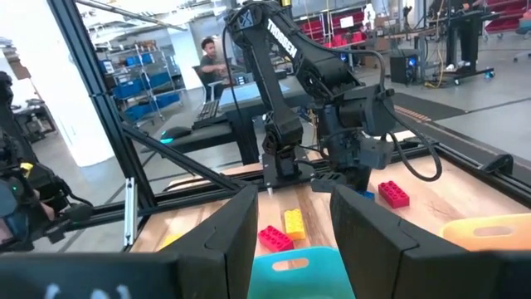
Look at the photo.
How much more must the gripper move forward for its fingers to be level with the teal bin seen at <318, 281> (mm)?
Answer: 172
Along the gripper's pointing direction, how far is the fingertip plane from the orange bin seen at <499, 232> (mm)?
Answer: 176
hmm, the teal bin seen at <318, 281>... left of my hand or right?
Answer: right
Looking at the image, is the orange bin seen at <499, 232> situated on the gripper's left or right?
Answer: right
